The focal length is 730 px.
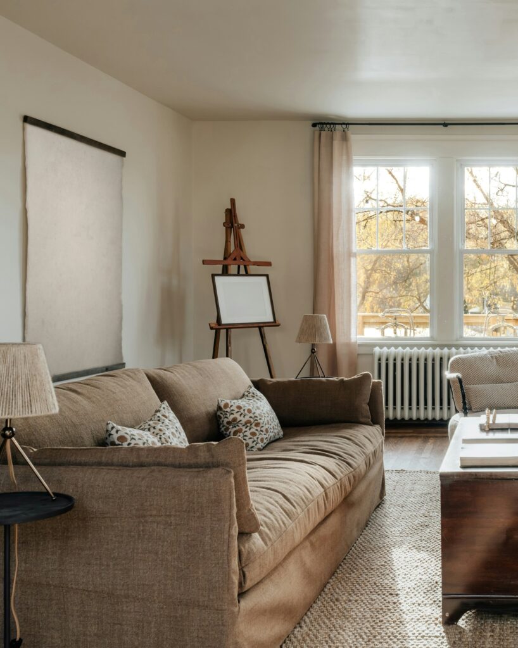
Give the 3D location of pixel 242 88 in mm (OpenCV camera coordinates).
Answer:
(-126, -1770, 5523)

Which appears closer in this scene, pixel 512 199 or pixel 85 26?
pixel 85 26

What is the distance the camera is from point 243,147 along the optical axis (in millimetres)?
6641

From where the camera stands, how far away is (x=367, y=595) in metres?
2.85

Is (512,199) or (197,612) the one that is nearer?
(197,612)

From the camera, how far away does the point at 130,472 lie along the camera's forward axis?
2049mm

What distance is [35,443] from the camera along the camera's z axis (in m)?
2.38

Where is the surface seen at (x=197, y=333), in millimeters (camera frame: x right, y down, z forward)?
(-569, 90, 6762)

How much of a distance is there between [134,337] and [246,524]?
12.1 ft

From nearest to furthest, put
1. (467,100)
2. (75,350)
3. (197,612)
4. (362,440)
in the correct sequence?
(197,612) → (362,440) → (75,350) → (467,100)

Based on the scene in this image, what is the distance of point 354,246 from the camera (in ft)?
21.5

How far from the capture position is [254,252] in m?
6.70

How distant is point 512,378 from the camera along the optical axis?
4.74 meters

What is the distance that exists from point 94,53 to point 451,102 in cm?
289

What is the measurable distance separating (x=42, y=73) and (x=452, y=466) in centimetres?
328

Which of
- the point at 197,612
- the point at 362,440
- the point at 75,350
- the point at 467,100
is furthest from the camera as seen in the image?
the point at 467,100

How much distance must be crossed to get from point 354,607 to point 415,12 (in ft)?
9.96

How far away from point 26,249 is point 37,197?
33 cm

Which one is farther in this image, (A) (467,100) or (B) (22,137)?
(A) (467,100)

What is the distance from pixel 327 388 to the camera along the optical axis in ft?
13.8

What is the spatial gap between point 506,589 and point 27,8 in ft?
11.8

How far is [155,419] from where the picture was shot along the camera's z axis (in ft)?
9.78

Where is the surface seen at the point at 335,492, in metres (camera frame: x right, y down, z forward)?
(0.32, 0.70, 3.04)
